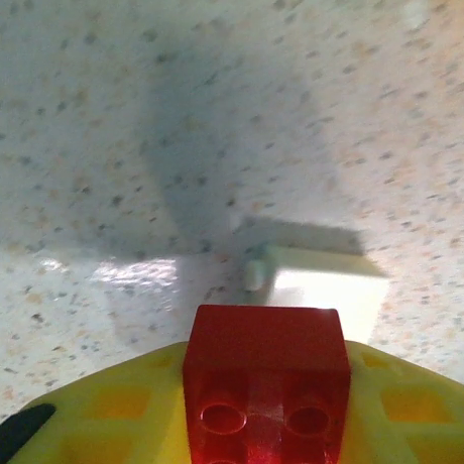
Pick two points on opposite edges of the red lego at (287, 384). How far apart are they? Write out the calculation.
Actual span ≈ 3.1 cm
Edges: (184, 384), (349, 384)
Span in the image = 349 - 184 = 165 px
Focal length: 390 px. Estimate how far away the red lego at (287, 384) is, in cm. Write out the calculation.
Depth = focal length × actual span / span in the image = 390 × 3.1 / 165 = 7.3 cm
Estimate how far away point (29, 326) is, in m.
0.118
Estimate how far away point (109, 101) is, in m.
0.101
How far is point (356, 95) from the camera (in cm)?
11.6
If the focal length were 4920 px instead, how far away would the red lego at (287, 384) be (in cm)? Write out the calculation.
Depth = focal length × actual span / span in the image = 4920 × 3.1 / 165 = 92.4 cm
